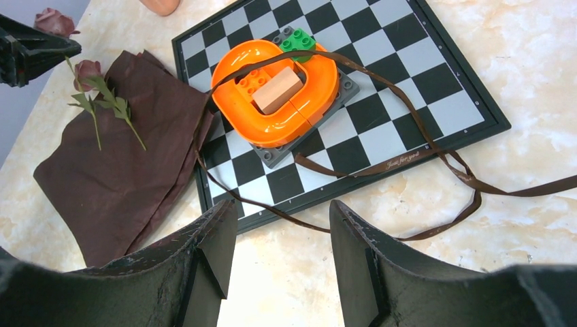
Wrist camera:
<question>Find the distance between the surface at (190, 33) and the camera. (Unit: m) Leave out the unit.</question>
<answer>0.432</answer>
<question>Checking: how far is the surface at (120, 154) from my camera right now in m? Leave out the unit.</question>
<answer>0.435</answer>
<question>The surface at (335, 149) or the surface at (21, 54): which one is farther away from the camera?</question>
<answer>surface at (21, 54)</answer>
